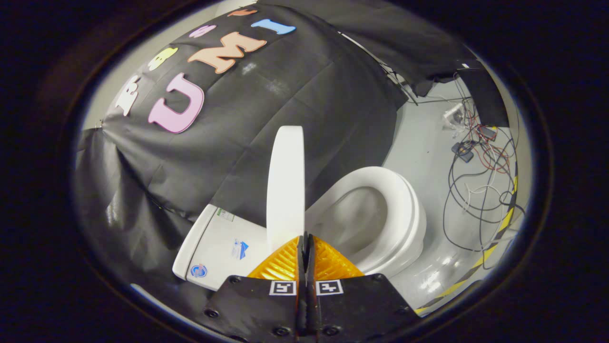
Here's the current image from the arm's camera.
[request] Tell me how far it is between the glossy rounded seat @ (x=404, y=200) and the point at (x=208, y=82).
[reply] approx. 86.3 centimetres
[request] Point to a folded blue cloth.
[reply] I can't see the folded blue cloth here.
[request] If you measured from the camera, how much farther would the point at (x=376, y=116) be than the point at (x=223, y=116)?
[reply] approx. 19.1 centimetres
